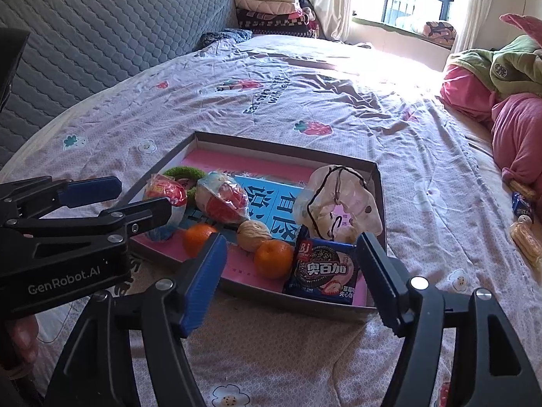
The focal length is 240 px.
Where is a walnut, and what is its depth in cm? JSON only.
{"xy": [253, 232], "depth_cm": 22.3}
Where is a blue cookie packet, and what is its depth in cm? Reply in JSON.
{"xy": [325, 269], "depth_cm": 19.1}
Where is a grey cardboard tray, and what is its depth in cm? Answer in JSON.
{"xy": [262, 150], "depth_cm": 36.7}
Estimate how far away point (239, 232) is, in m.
0.228
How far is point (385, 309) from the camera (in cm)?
7.4
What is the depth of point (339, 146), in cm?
42.9
